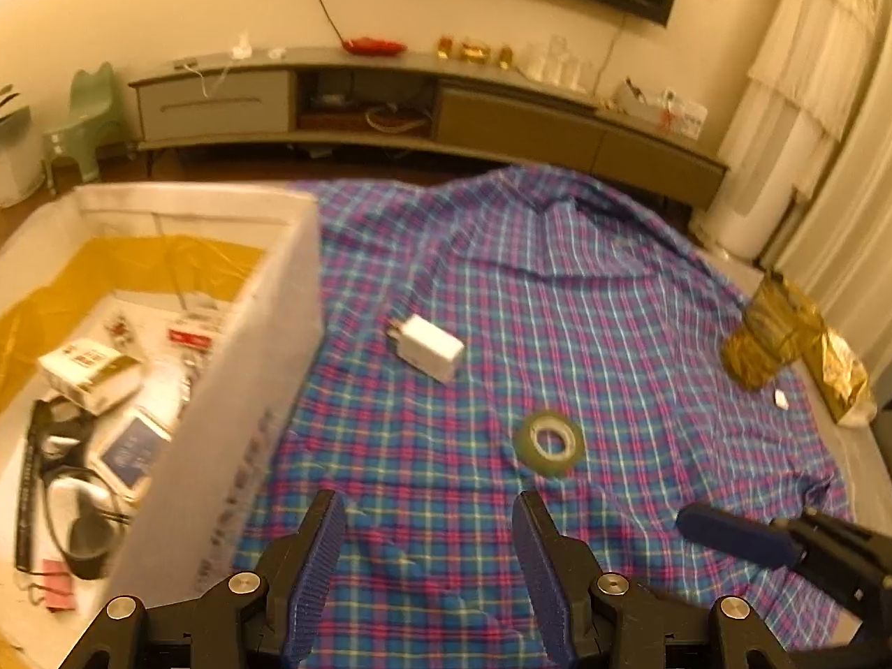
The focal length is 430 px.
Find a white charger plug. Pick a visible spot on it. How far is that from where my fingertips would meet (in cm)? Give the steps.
Where the fingertips would meet: at (423, 501), depth: about 13.1 cm
White charger plug: at (426, 344), depth: about 29.5 cm
Forward = object depth - fingertip depth = 29.5 - 13.1 = 16.4 cm
Right of the fingertips: about 0.2 cm
Down from the fingertips: about -6.5 cm
Total distance = sqrt(forward^2 + right^2 + down^2) = sqrt(16.4^2 + 0.2^2 + (-6.5)^2) = 17.6 cm
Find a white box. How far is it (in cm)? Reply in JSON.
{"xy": [263, 373], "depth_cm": 20.2}
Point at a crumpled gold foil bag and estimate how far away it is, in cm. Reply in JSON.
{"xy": [787, 344], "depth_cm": 30.1}
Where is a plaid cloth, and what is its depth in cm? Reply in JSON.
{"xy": [570, 316], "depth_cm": 37.7}
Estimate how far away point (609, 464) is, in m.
0.285
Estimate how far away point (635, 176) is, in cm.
131.8
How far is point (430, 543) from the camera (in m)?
0.239
